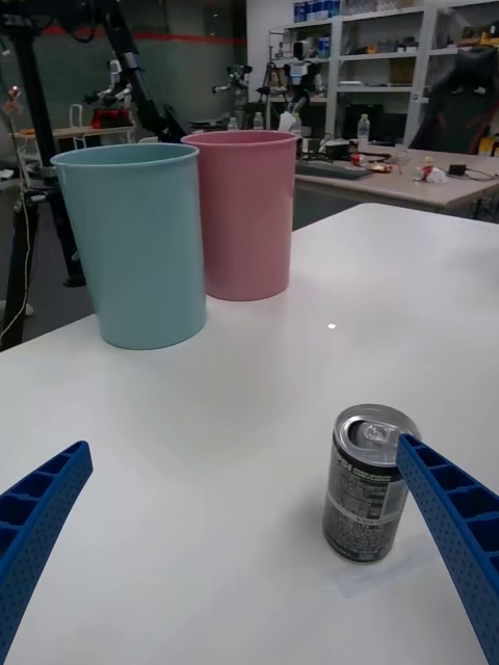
[INFO] the blue bin seen at 137,230 real-world length: 10.5in.
[INFO] breadth of the can seen at 366,497: 1.8in.
[INFO] the can seen at 366,497 estimated length: 4.4in.
